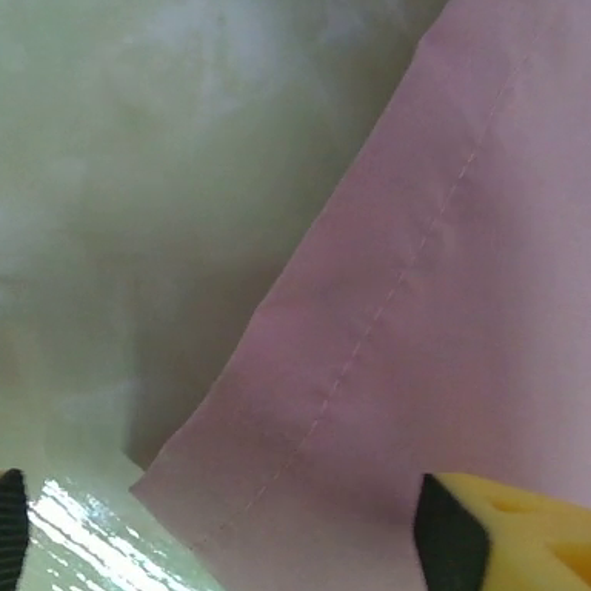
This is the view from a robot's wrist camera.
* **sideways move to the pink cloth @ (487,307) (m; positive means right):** 0.056
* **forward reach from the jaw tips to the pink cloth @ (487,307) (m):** 0.041
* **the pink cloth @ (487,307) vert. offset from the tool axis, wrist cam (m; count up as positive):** 0.004
